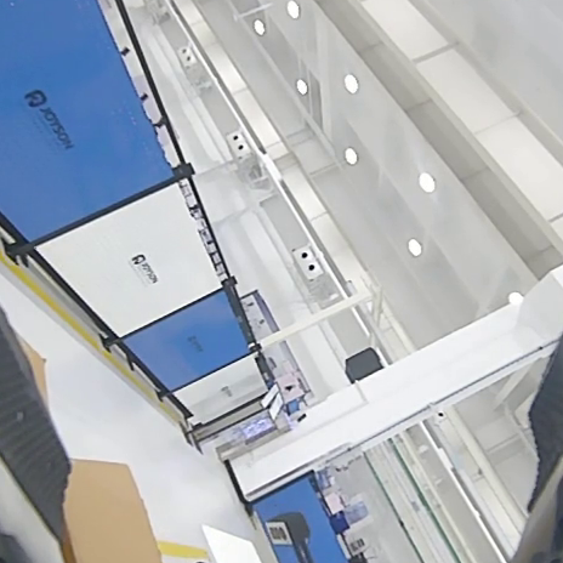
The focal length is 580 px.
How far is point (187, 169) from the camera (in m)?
3.518
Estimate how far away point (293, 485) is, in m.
8.063
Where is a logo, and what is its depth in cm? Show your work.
Pixel: (32, 98)
Opposite edges: (29, 90), (72, 148)
Apparent size = sqrt((72 - 29)^2 + (148 - 90)^2) = 72 px
Physical size: about 36.4 cm
Depth = focal length * physical size / apparent size = 580 * 36.4 / 72 = 293.2 cm
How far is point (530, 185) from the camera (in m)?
7.794
